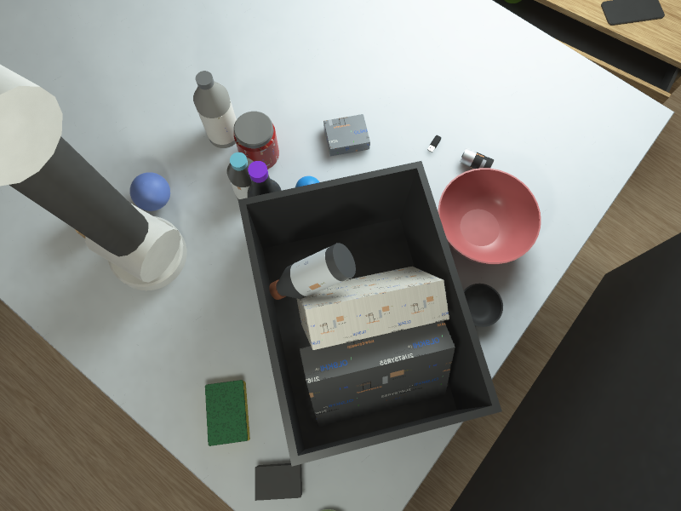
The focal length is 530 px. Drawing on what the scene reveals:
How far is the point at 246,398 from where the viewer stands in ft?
3.11

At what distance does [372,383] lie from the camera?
0.84 m

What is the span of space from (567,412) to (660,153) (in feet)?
3.97

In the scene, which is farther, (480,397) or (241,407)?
(241,407)

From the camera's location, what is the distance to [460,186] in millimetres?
1046

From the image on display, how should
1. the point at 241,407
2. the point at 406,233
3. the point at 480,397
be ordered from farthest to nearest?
the point at 406,233, the point at 241,407, the point at 480,397

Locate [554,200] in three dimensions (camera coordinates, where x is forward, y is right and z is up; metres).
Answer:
(1.086, 0.435, 0.112)

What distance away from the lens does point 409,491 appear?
0.92 metres

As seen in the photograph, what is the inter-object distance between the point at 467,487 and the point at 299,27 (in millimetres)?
1358

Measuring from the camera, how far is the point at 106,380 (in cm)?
96.1

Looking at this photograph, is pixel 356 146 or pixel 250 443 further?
pixel 356 146

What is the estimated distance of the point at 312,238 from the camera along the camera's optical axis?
1.05m

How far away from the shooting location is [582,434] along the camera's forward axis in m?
1.14

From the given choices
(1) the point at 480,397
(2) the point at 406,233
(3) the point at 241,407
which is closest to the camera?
(1) the point at 480,397

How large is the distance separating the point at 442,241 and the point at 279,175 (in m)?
0.41

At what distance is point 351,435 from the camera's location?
0.94 metres

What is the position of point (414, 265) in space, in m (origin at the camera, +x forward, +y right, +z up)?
(1.027, 0.143, -0.019)

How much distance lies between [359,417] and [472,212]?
455 millimetres

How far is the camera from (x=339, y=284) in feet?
2.96

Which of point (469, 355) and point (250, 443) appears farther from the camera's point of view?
point (250, 443)

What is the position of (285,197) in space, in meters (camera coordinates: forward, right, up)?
(0.842, -0.087, 0.092)

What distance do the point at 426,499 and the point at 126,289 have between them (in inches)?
44.12

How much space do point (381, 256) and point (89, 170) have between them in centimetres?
54.4
